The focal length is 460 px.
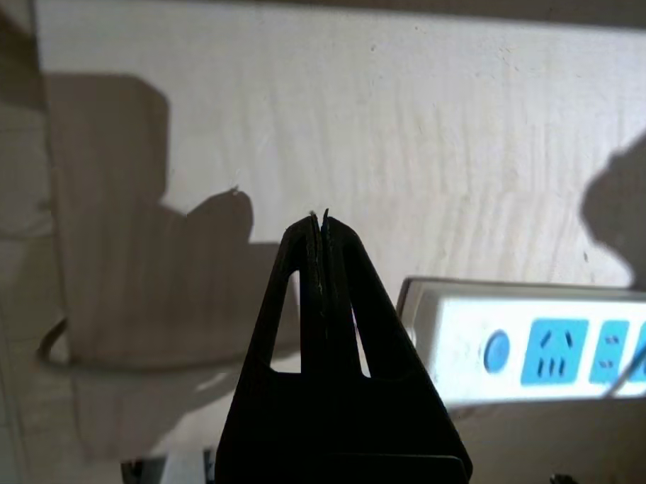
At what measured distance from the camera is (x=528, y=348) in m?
0.246

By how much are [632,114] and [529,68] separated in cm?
7.6

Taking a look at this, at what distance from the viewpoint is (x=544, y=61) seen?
0.841 feet

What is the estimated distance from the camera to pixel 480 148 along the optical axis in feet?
0.818

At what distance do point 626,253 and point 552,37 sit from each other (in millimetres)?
137

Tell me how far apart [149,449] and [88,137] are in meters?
0.148

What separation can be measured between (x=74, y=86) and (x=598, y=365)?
293mm

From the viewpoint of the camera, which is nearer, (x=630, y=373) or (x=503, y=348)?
(x=503, y=348)

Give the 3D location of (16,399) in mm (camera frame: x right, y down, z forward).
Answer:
(-637, 328, 895)

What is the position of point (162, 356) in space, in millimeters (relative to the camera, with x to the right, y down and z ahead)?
(-74, 53, 205)

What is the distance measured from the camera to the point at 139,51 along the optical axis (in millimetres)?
183

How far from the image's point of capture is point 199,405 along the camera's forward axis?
0.710 ft

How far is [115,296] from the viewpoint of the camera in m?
0.194

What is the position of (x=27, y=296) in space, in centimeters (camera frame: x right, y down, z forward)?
(-59.1, 10.9, 86.8)

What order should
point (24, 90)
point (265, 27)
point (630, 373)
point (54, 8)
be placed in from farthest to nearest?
point (24, 90), point (630, 373), point (265, 27), point (54, 8)

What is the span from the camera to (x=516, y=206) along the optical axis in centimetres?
26.2

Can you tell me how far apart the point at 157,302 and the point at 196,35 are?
0.117 m

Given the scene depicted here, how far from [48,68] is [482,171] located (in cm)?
20.9

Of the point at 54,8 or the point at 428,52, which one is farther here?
the point at 428,52

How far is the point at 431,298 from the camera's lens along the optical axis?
23.2 centimetres

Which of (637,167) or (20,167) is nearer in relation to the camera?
(637,167)

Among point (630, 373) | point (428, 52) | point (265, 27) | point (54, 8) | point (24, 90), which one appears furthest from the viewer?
point (24, 90)

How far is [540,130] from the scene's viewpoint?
0.261 metres
